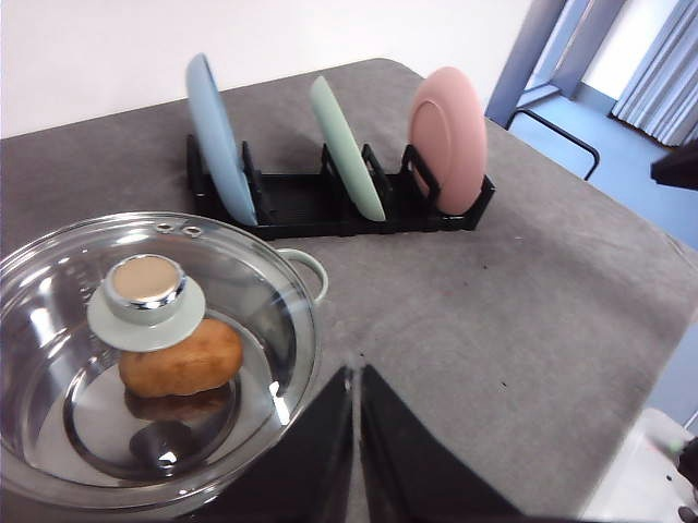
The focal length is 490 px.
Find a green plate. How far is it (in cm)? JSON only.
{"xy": [347, 148], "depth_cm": 58.4}
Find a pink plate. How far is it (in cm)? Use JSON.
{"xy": [449, 136], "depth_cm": 62.1}
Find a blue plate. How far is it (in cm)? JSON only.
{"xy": [216, 136], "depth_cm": 50.5}
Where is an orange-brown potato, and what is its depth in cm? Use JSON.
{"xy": [182, 359], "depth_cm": 38.9}
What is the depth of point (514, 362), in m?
0.59
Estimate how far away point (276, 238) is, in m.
0.64
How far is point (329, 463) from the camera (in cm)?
8.3
